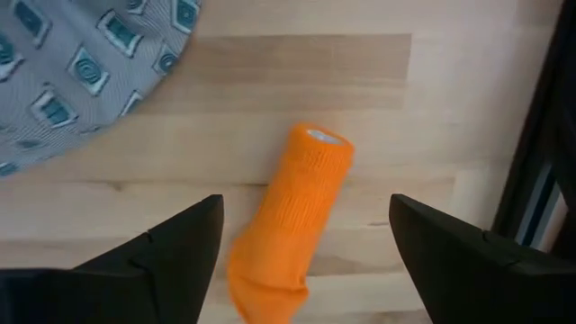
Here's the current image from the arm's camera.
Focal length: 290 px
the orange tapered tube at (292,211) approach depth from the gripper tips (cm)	6.8
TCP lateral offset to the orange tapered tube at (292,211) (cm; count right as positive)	-0.7
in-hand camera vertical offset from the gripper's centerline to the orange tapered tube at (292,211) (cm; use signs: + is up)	-4.0
